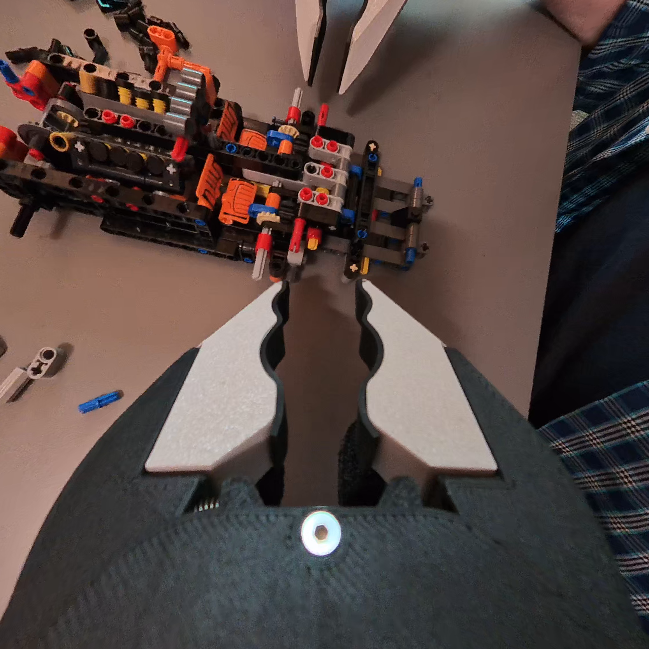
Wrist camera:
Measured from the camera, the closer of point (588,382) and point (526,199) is point (588,382).
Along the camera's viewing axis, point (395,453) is 7 centimeters out.
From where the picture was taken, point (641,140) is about 19 centimeters away.
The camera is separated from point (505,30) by 24 centimeters.
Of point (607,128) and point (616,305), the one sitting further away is point (607,128).
